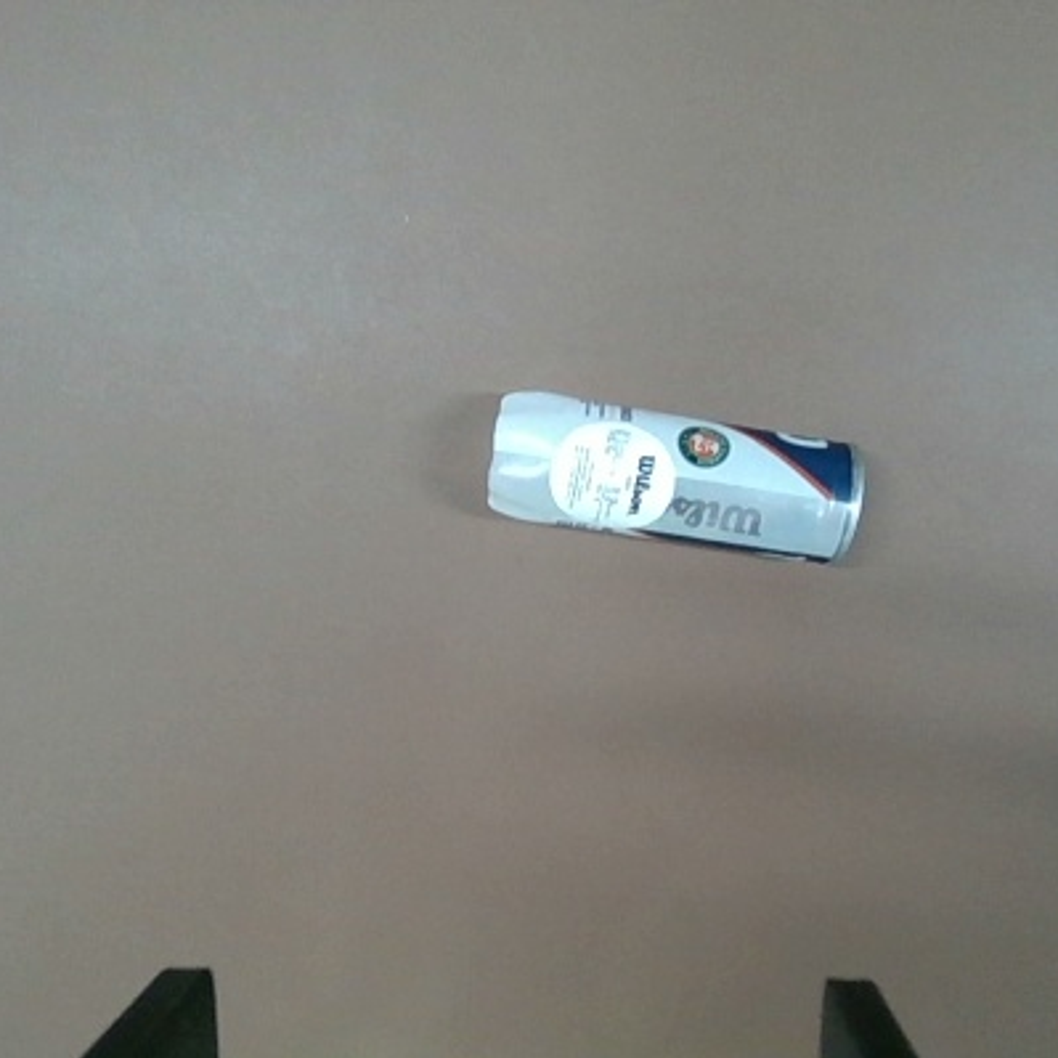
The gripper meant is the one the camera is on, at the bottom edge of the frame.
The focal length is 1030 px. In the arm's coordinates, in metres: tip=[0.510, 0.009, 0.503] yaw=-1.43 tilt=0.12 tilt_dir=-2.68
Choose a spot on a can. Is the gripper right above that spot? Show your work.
Can: pixel (587, 465)
Spot straight below the gripper: (540, 588)
Gap right in the image ≈ 0.029 m
Gap up in the image ≈ 0.080 m
Image right, in the arm's axes = (cos(yaw), sin(yaw)) = (cos(-1.43), sin(-1.43)) = (0.140, -0.990)
Image up, in the arm's axes = (-sin(yaw), cos(yaw)) = (0.990, 0.140)
Move = gap right × image right + gap up × image up = 0.029 × (0.140, -0.990) + 0.080 × (0.990, 0.140) = (0.083, -0.018) m
Goal = tip + move = (0.510, 0.009) + (0.083, -0.018) = (0.593, -0.009) m
Length of the move = √(0.083² + (-0.018)²) = 0.085 m
Lined up (within 0.02 m)? 0.085 ≥ 0.02, so no
